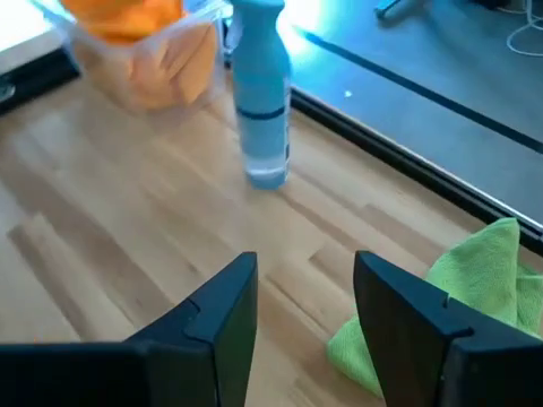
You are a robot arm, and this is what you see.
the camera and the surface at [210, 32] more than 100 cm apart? No
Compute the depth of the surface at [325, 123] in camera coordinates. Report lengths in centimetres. Maybe 54.5 cm.
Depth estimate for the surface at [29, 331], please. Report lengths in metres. Roughly 0.379 m from the viewpoint.
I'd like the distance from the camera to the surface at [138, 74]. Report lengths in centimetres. The depth is 46.4 cm.
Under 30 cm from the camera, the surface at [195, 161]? No
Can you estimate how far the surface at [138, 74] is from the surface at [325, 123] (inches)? The distance is about 10.4 in.
